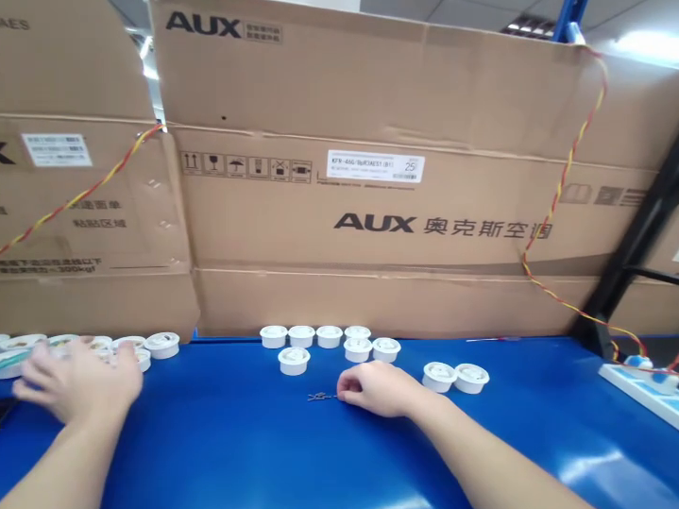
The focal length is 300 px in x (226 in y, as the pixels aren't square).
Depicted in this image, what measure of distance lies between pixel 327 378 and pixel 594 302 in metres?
0.59

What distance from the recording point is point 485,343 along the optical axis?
63.1 cm

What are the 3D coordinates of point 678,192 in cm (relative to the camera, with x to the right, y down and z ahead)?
(57.6, -13.7, 51.3)

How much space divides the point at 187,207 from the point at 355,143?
11.00 inches

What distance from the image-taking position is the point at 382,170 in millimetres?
461

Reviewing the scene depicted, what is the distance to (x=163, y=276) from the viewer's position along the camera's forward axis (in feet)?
1.60

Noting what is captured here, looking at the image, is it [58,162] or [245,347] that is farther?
[245,347]

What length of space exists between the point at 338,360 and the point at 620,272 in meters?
0.58

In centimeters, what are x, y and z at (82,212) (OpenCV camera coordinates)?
(-36.4, -7.6, 44.0)

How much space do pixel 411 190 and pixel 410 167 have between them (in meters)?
0.04

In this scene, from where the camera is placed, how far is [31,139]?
0.41m

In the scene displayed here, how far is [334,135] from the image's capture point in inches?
17.25

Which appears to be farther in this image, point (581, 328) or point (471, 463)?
point (581, 328)

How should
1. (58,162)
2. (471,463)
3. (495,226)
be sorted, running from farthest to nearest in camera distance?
(495,226)
(58,162)
(471,463)

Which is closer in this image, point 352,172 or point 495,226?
point 352,172

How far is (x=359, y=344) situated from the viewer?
19.66 inches

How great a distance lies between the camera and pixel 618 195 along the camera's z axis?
52.8cm

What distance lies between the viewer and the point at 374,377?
36.6 centimetres

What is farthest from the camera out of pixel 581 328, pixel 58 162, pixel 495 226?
pixel 581 328

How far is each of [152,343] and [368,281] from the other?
388mm

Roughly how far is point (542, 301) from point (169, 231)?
71.0cm

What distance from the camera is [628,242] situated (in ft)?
1.81

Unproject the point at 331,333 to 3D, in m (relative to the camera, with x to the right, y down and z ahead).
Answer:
(-0.015, 0.197, 0.544)
